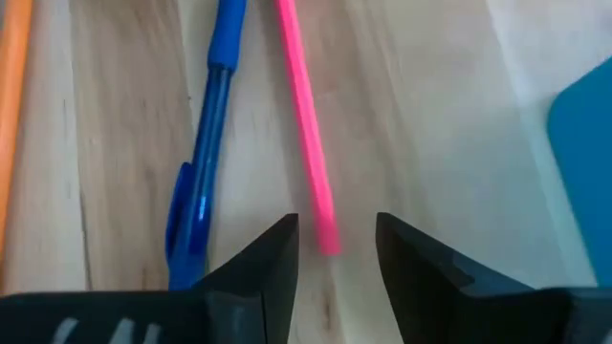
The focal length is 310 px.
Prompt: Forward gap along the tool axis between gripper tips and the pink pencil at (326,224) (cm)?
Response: ~0.6 centimeters

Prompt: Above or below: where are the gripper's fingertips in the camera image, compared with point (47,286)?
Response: above

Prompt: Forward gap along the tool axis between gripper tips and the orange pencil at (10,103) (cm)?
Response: ~2.1 centimeters

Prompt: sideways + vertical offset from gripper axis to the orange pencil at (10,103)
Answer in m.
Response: 0.123 meters to the left; 0.040 meters up

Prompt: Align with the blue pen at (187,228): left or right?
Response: left

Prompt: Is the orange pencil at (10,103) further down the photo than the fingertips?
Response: no

